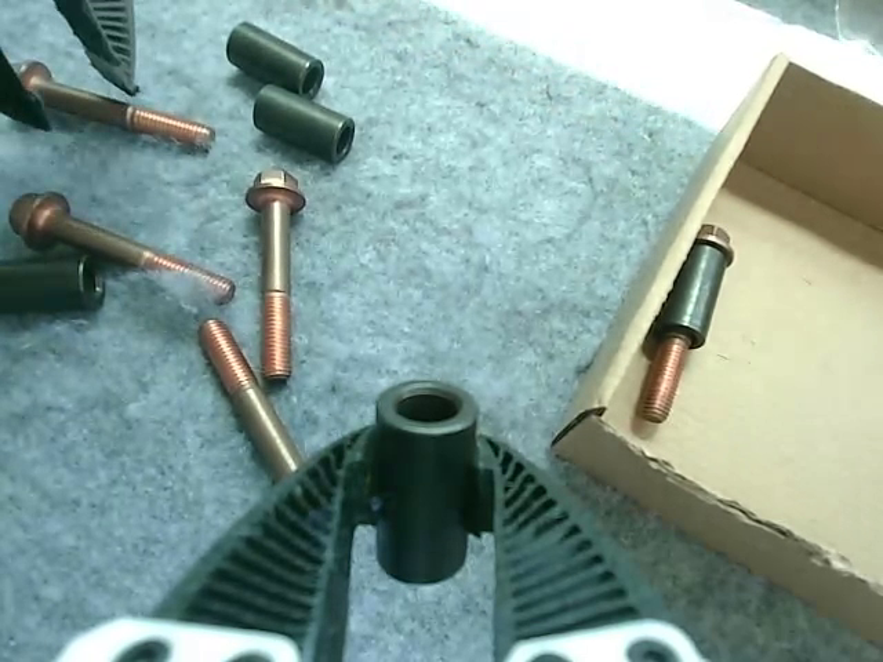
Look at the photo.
I'm curious how long the black sleeve is.
Approximately 1.5 inches
Depth-wise, which is further back, the box or the black sleeve?
The box
What would you say the width of the black sleeve is?
Approximately 0.8 inches
distance the box at pixel [829, 454] and the black sleeve at pixel [422, 483]
Approximately 6.6 inches
